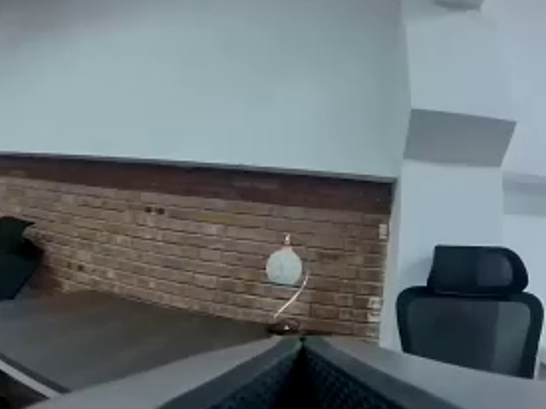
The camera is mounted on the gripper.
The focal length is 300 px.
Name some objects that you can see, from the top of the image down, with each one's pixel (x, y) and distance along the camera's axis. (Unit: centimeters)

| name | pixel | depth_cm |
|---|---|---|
| white round lamp | [284, 267] | 104.0 |
| black office chair | [475, 308] | 86.4 |

